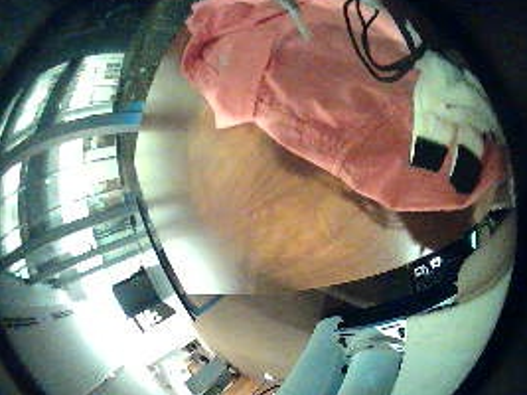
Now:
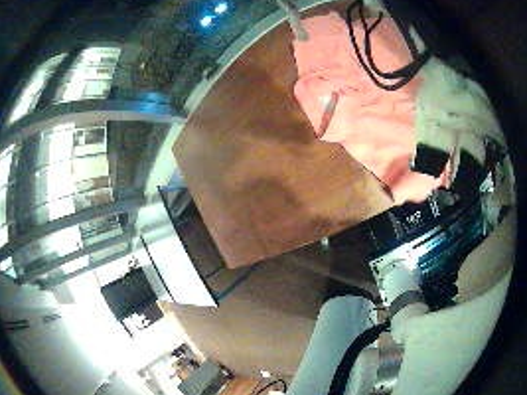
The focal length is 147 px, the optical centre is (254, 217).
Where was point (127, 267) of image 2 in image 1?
[139, 266]
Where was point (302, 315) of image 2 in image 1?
[301, 327]
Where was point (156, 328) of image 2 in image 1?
[169, 324]
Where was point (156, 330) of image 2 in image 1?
[169, 326]
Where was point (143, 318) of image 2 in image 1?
[155, 315]
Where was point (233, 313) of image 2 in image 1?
[235, 316]
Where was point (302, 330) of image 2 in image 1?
[302, 341]
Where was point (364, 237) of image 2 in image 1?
hidden
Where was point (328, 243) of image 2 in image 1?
hidden
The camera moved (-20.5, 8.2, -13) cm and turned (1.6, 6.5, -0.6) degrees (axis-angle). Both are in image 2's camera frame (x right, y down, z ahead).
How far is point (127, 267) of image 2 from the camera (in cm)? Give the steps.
Match in image 1: (139, 266)
Lens distortion: too large to triangulate
Depth by eye: about 300.6 cm
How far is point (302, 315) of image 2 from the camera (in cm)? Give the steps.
Match in image 1: (301, 327)
Lens distortion: too large to triangulate
Depth by eye: about 134.9 cm
